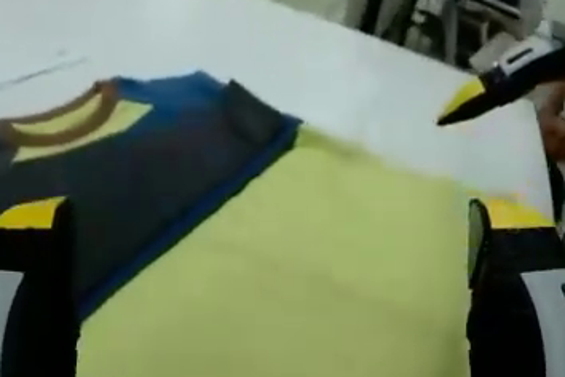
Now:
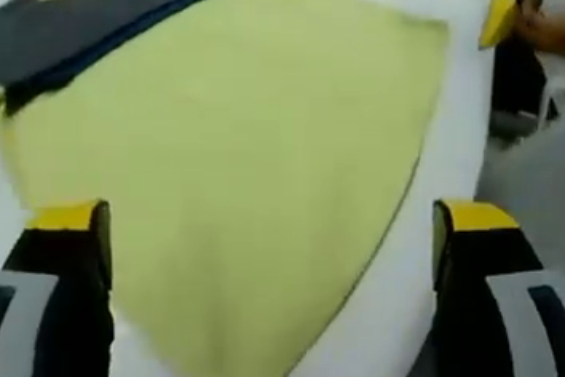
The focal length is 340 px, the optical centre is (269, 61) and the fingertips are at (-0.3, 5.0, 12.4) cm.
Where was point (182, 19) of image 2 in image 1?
[212, 231]
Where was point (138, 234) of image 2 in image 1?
out of view
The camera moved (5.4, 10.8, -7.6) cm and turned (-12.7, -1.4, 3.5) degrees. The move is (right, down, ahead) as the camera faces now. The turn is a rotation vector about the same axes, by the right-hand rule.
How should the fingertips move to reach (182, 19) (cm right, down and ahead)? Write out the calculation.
Same point in image 1: (212, 231)
Lens distortion: too large to triangulate
Depth by eye: about 30.2 cm
Right of the camera: about -7.9 cm
Down from the camera: about -3.7 cm
Offset = (right, down, depth) - fingertips = (-7.9, -3.7, 30.2) - (-0.3, 5.0, 12.4) = (-7.6, -8.7, 17.8) cm
Between the fingers? no
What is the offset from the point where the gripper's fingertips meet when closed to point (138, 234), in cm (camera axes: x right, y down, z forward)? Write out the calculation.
Same point in image 1: out of view, so can't triangulate
Depth by eye: about 14.4 cm
Right of the camera: about -6.5 cm
Down from the camera: about 8.6 cm
Offset = (right, down, depth) - fingertips = (-6.5, 8.6, 14.4) - (-0.3, 5.0, 12.4) = (-6.2, 3.6, 2.0) cm
Between the fingers? no
